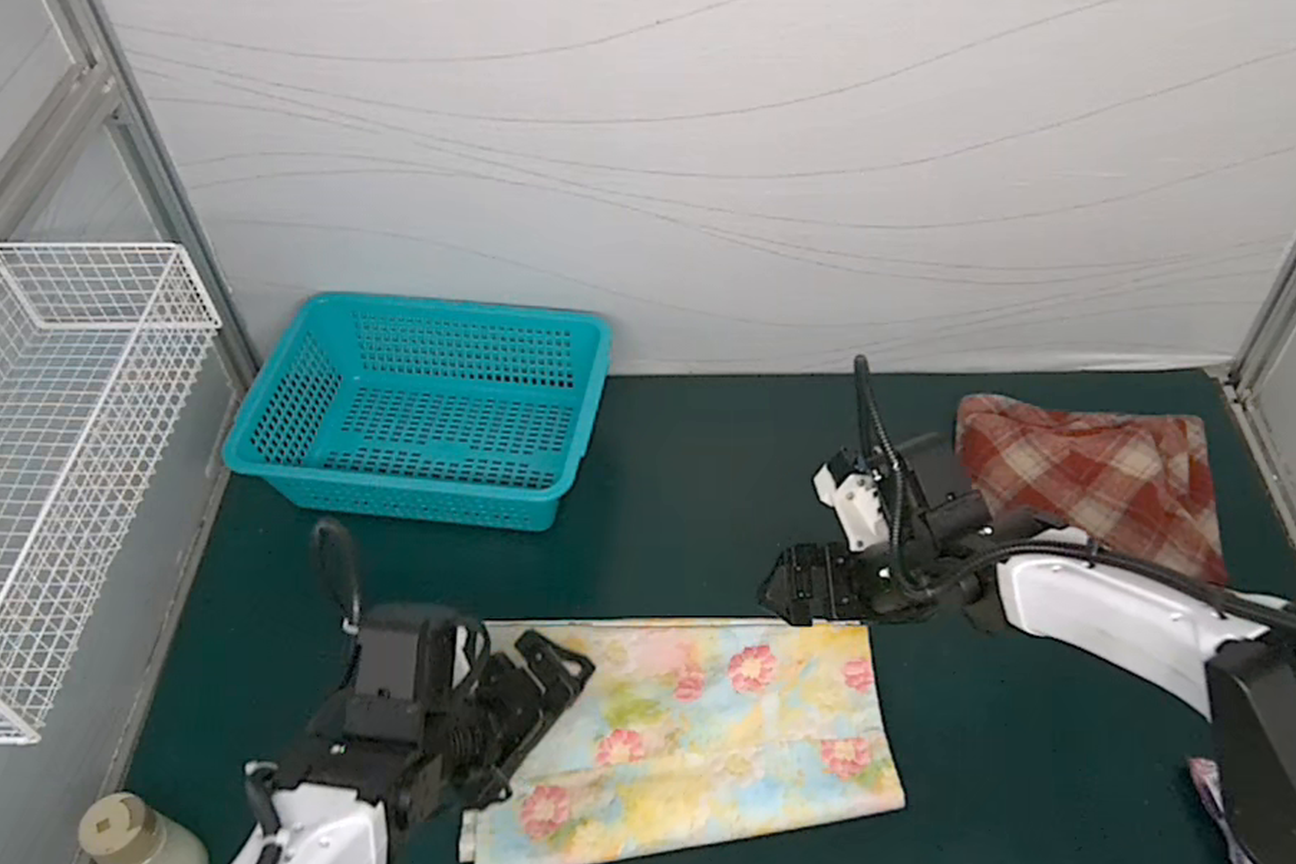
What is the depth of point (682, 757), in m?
0.91
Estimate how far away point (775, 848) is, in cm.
88.3
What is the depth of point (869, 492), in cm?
78.9
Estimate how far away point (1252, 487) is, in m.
1.15
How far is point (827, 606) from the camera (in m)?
0.84
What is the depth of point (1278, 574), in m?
1.09
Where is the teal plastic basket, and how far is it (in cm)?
(415, 411), 120.5 cm
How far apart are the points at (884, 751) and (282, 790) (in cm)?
52.1
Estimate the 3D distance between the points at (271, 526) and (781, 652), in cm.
55.0
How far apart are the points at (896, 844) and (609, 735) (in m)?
0.26
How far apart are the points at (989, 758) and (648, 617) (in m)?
0.34
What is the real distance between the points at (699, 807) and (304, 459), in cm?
58.7
